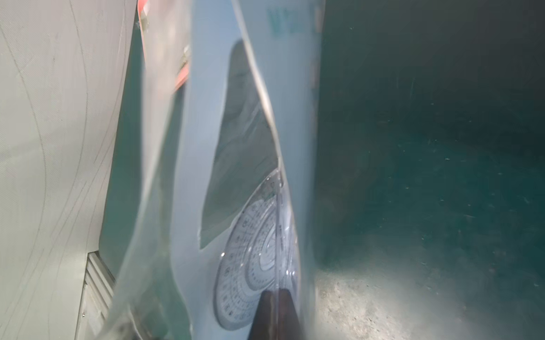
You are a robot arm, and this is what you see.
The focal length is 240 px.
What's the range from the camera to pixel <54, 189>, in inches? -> I'd estimate 18.1 in.
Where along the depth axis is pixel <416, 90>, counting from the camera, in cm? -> About 18.7 cm.
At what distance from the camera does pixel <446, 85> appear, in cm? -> The depth is 17.7 cm.
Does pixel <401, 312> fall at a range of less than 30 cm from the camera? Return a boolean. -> True
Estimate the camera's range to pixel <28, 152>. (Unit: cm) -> Maybe 41.3 cm.
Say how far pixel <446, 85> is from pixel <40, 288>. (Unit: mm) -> That's roughly 772 mm.
